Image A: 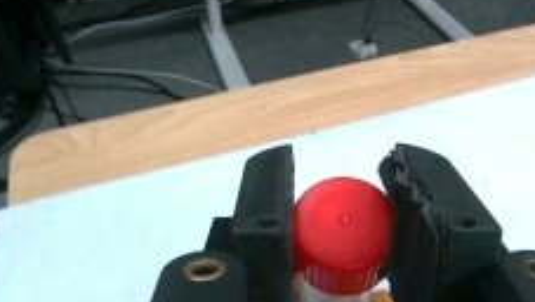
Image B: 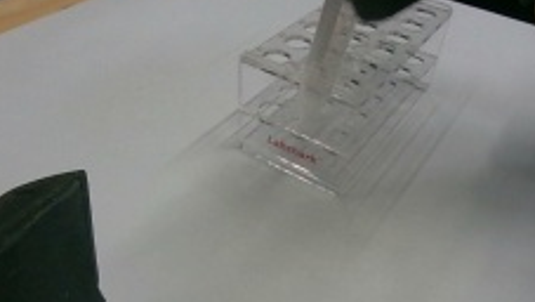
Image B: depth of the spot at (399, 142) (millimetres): 368
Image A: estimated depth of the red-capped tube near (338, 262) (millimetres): 86
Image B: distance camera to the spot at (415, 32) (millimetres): 349
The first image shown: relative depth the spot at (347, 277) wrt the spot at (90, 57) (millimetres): -1591
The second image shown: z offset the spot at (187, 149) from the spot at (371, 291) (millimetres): 83
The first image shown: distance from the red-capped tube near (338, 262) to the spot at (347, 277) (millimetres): 3
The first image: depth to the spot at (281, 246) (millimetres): 76
